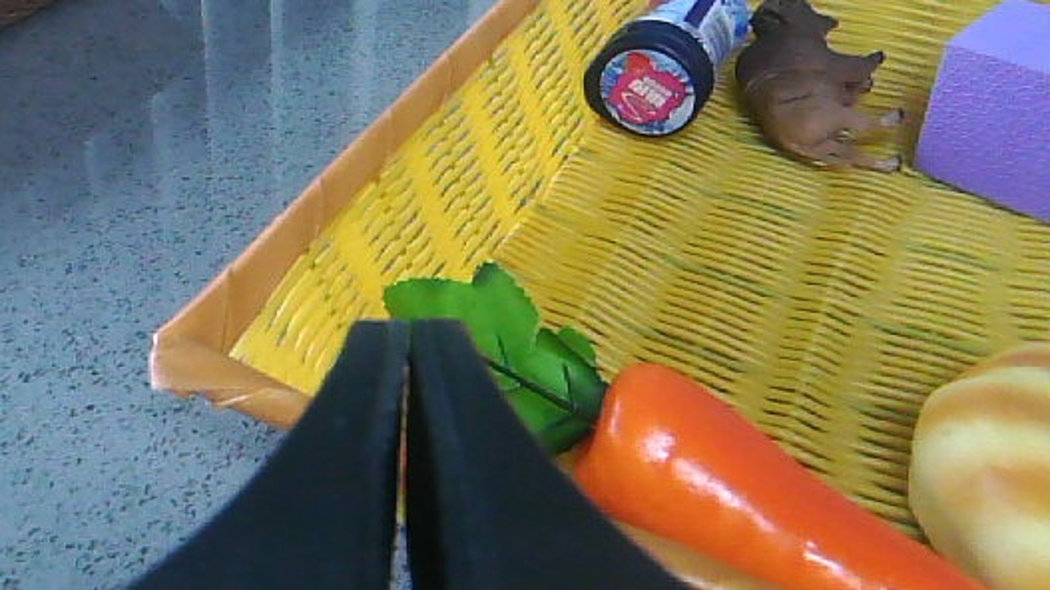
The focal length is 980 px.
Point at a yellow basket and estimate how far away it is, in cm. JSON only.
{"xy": [821, 295], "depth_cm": 34.3}
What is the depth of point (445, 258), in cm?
32.6
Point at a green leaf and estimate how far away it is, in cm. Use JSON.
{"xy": [542, 365], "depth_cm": 26.3}
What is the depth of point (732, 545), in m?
0.212
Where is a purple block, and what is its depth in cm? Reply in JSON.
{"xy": [985, 130], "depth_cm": 37.3}
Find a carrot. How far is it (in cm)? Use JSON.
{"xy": [676, 465], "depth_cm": 22.9}
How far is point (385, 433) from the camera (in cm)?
8.6
